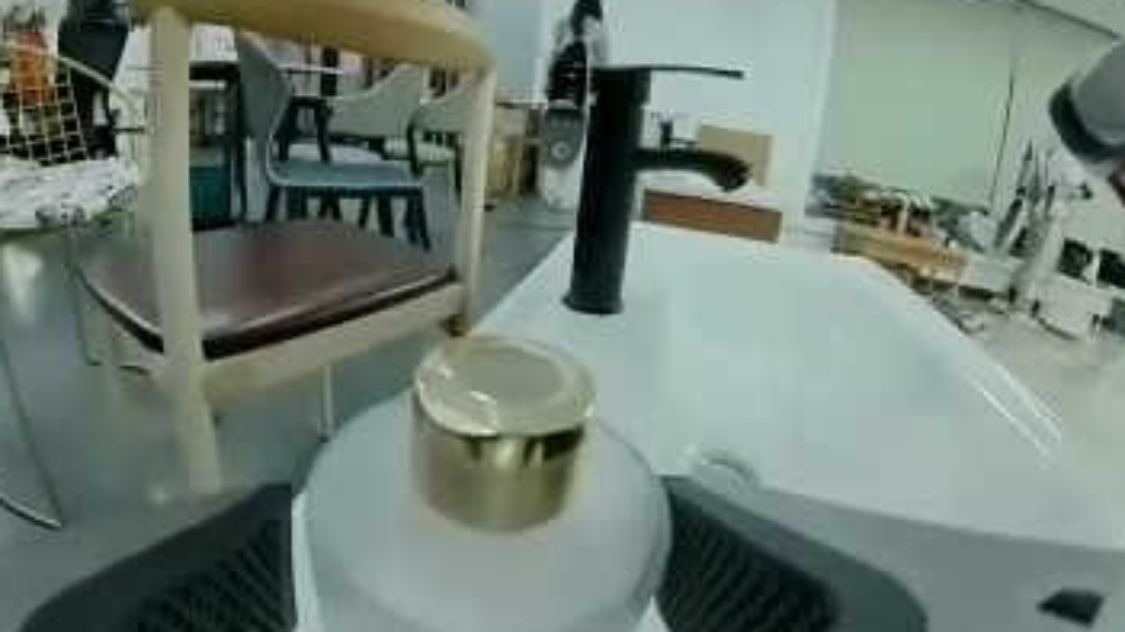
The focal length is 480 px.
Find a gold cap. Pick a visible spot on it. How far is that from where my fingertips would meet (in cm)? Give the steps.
Where the fingertips would meet: pixel (528, 480), depth: about 11.0 cm
Gold cap: pixel (501, 409), depth: about 6.3 cm
Forward = object depth - fingertip depth = 6.3 - 11.0 = -4.7 cm
Right of the fingertips: about -0.7 cm
Down from the fingertips: about -3.3 cm
Total distance = sqrt(forward^2 + right^2 + down^2) = sqrt((-4.7)^2 + (-0.7)^2 + (-3.3)^2) = 5.8 cm
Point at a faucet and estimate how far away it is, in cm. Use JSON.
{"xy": [613, 158], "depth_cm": 32.7}
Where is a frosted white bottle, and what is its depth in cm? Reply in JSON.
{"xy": [485, 534], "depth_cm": 6.2}
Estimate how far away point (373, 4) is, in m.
0.315
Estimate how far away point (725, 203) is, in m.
1.278
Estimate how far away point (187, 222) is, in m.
0.305
